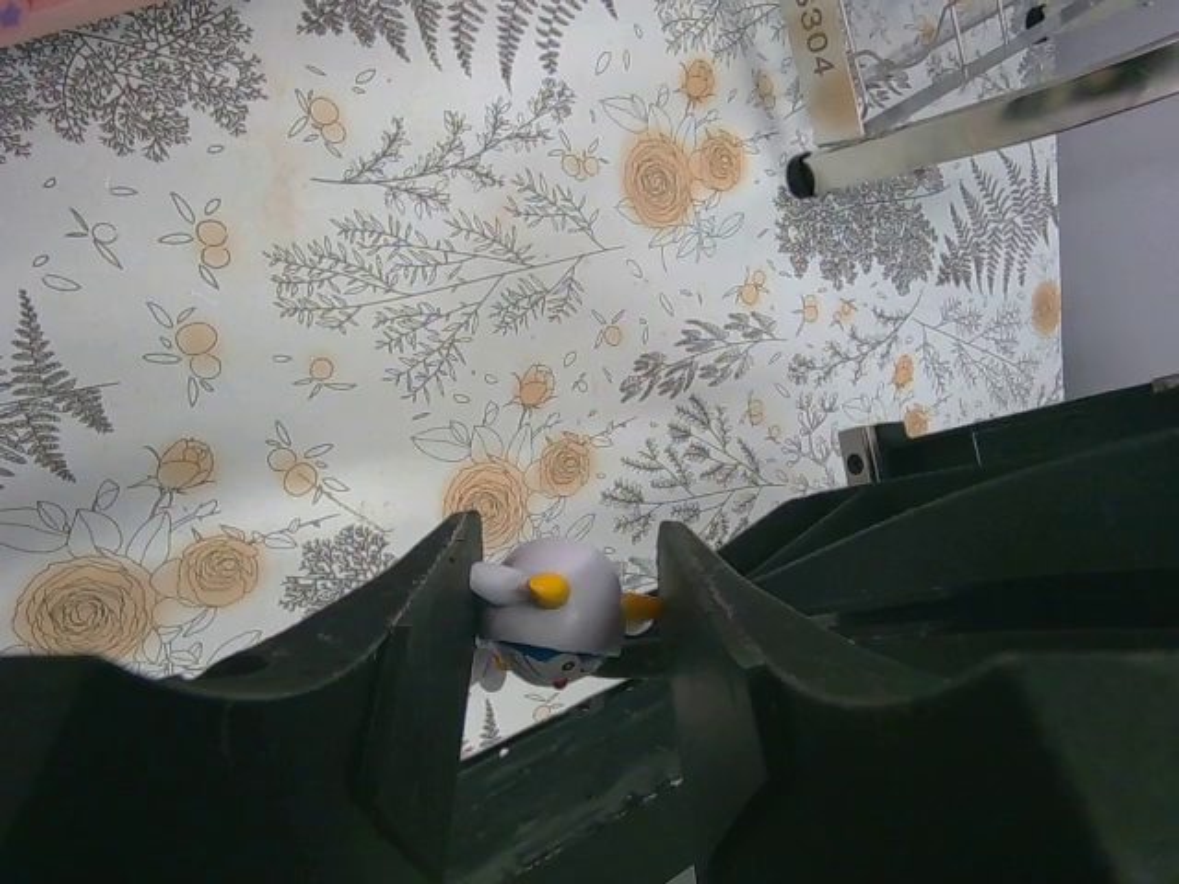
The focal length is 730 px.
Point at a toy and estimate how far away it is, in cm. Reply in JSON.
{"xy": [559, 616], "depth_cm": 13.2}
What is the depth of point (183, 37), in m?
0.24
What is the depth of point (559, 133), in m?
0.31
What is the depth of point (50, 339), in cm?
22.6
